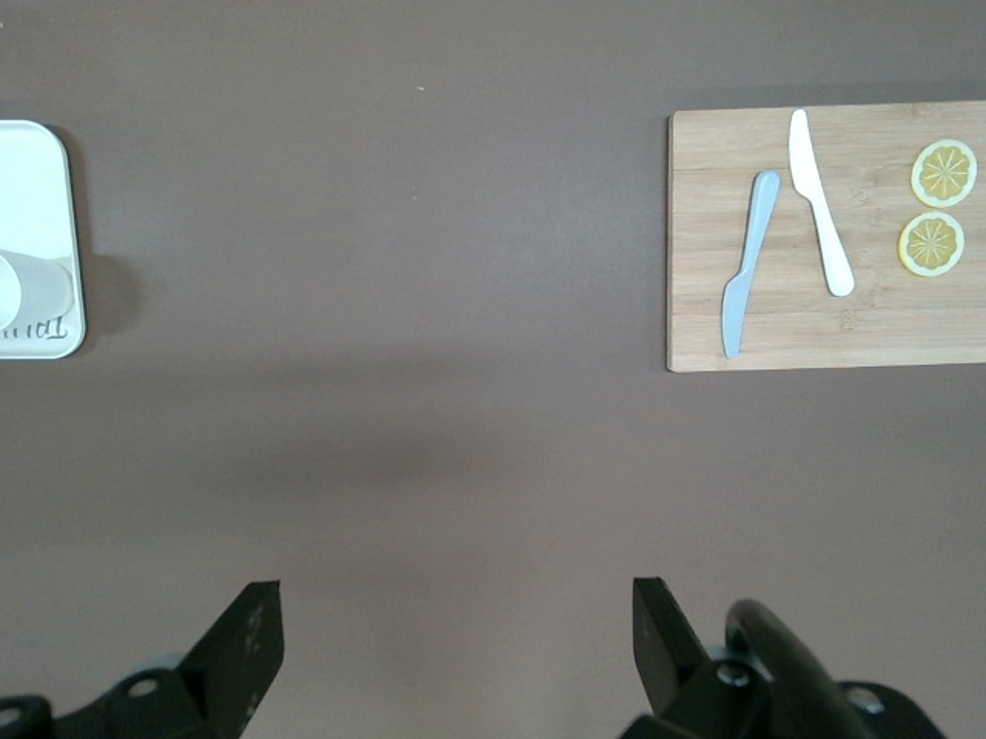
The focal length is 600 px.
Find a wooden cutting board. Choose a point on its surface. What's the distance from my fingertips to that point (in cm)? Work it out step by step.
Where the fingertips would meet: at (457, 588), depth ≈ 16.4 cm
Wooden cutting board: at (863, 331), depth ≈ 57.0 cm
Ahead = object depth - fingertip depth = 57.0 - 16.4 = 40.6 cm
Right of the fingertips ≈ 36.4 cm
Down from the fingertips ≈ -9.8 cm
Straight-line distance = sqrt(ahead^2 + right^2 + down^2) = sqrt(40.6^2 + 36.4^2 + (-9.8)^2) = 55.4 cm
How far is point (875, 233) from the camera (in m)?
0.56
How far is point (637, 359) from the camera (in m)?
0.58
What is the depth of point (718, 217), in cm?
55.4
